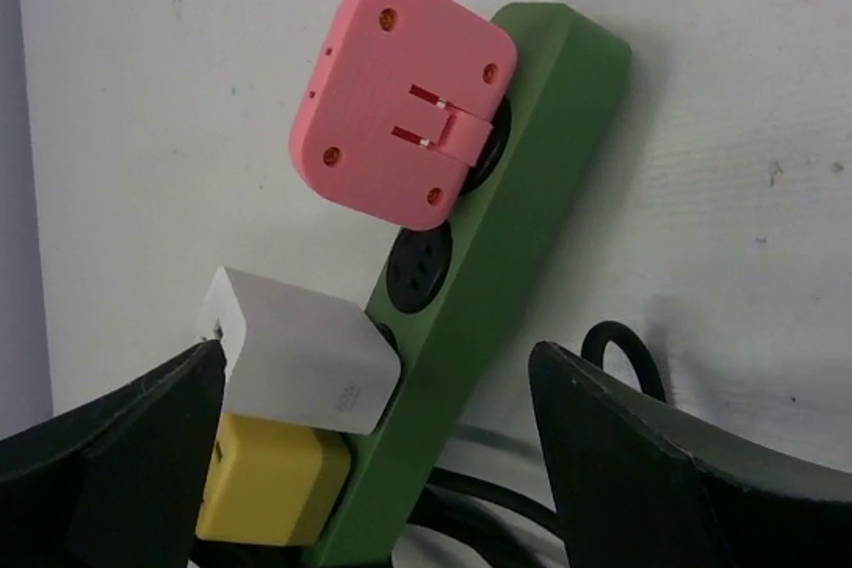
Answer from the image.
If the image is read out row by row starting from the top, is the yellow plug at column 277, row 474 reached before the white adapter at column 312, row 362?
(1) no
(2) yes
(1)
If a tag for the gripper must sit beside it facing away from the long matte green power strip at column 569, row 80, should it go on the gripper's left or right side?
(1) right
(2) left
(2)
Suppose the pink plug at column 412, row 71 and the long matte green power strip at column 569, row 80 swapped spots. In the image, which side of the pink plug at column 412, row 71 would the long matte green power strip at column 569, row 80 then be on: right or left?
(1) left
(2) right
(1)
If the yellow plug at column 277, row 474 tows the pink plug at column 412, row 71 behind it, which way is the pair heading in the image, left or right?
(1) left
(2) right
(1)
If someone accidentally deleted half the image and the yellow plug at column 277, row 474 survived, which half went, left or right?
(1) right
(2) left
(1)
